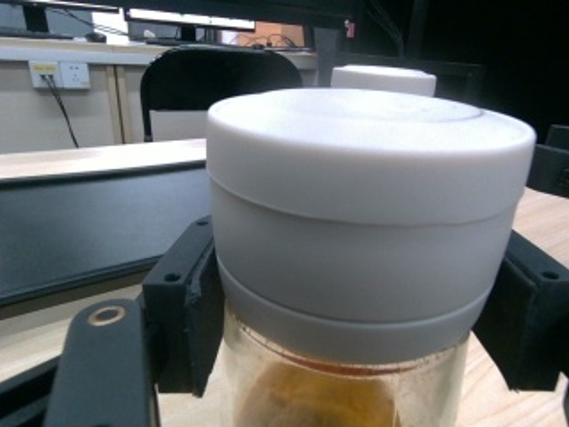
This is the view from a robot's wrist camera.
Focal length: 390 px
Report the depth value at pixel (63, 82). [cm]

Estimated at 138.8 cm.

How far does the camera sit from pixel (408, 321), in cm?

Estimated at 6.3 cm.

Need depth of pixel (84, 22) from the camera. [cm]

Roughly 170.4 cm.

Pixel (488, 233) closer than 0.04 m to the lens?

No.

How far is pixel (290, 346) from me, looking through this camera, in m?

The depth is 0.068 m.

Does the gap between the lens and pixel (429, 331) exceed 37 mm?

Yes.

